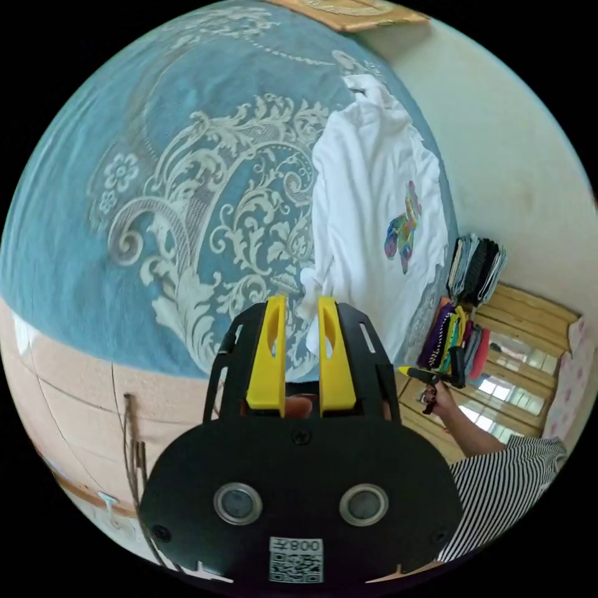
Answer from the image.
(1) Please verify whether the lens is less than 8 centimetres from the surface at (163, 305). (yes/no)
Solution: No
(2) the depth at the surface at (253, 446)?
Solution: Approximately 4.3 centimetres
(3) Which is the far one, the surface at (190, 352) or the surface at (367, 400)?
Solution: The surface at (190, 352)
(4) What depth would a depth sensor at the camera report for the surface at (171, 231)?
Solution: Approximately 12.3 centimetres
(5) Tell me how far into the scene the surface at (389, 169) sits, measured from the camera.
Solution: Approximately 26.7 centimetres
(6) What depth does the camera see the surface at (278, 265) at?
Solution: Approximately 19.7 centimetres
(7) Determine the distance from the surface at (190, 352) to the surface at (253, 446).
Solution: Approximately 15.4 centimetres
(8) Compute the norm of the vector from the surface at (171, 231) to the surface at (389, 169).
Solution: Approximately 39.0 centimetres
